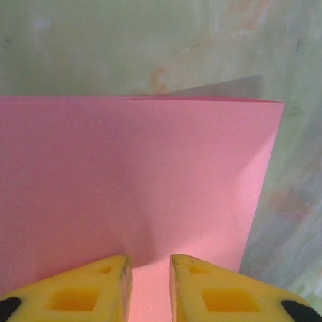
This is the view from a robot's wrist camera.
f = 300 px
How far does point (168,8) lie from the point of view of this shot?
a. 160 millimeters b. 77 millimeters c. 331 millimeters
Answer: b. 77 millimeters
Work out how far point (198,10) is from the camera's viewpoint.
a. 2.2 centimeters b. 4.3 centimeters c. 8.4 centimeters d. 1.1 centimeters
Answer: c. 8.4 centimeters
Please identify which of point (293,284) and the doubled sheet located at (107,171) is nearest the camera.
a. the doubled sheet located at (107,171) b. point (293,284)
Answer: a. the doubled sheet located at (107,171)
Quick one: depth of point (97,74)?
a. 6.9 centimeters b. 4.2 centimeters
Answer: a. 6.9 centimeters
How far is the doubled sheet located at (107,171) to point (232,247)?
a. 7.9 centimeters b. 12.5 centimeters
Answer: a. 7.9 centimeters
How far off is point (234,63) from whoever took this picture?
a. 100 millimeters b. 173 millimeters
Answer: a. 100 millimeters
